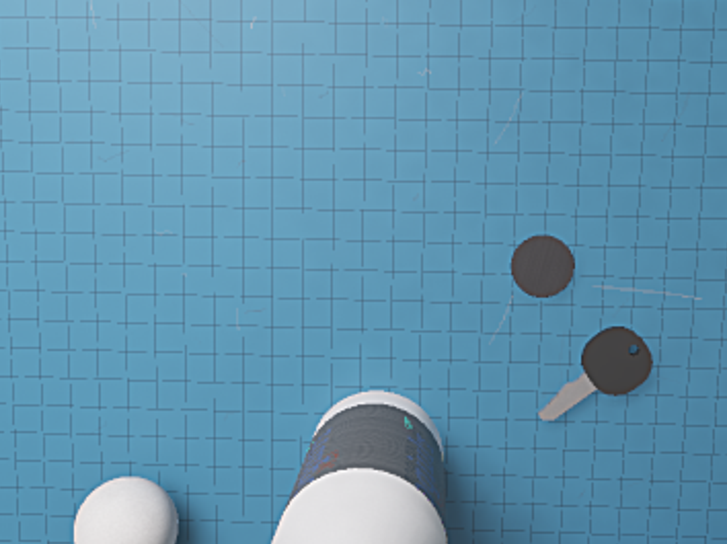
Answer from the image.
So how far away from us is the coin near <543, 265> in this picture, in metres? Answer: 0.30 metres from the camera.
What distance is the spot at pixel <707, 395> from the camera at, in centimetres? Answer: The spot at pixel <707, 395> sits about 31 centimetres away.
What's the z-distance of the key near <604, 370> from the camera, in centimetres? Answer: 30 centimetres from the camera.
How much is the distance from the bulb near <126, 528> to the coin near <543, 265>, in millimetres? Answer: About 172 millimetres, straight-line.
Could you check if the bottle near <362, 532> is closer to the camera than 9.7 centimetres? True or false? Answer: false
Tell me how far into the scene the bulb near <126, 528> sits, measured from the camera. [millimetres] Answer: I'd estimate 295 millimetres.
